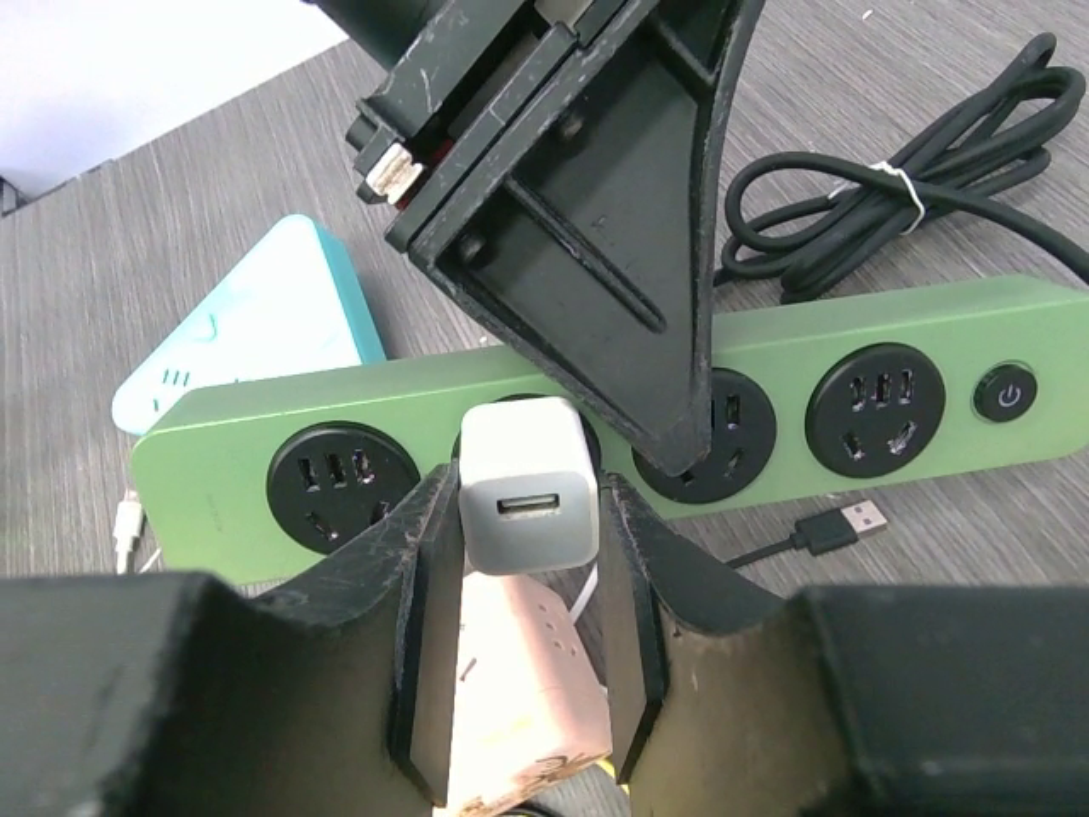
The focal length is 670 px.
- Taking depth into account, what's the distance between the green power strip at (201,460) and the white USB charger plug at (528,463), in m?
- I get 0.079 meters.
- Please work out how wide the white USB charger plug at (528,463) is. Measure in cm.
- Just about 2.7 centimeters.
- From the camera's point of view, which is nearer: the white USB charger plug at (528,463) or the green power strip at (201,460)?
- The white USB charger plug is in front.
